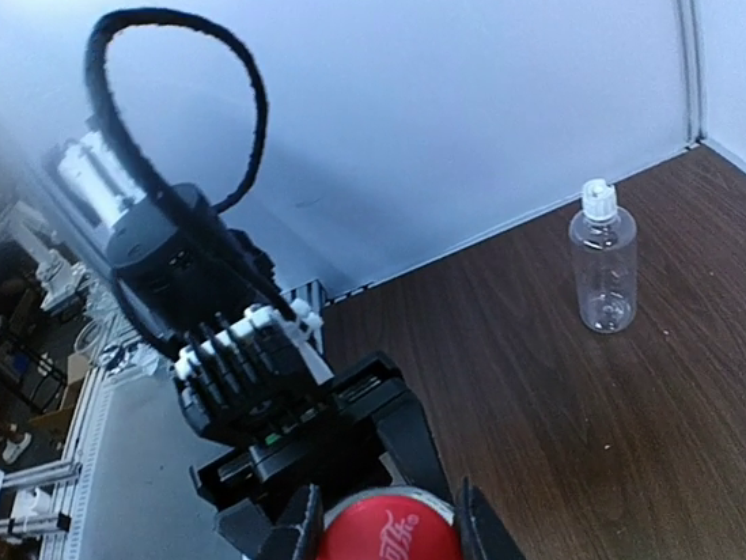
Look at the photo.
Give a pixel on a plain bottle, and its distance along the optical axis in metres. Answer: <604, 269>, 0.419 meters
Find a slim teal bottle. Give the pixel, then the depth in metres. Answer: This image doesn't seem to have a slim teal bottle in it.
